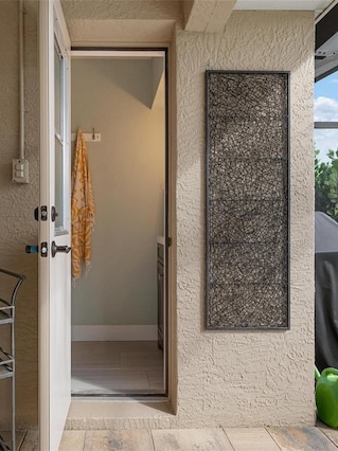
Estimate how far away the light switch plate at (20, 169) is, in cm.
188.8
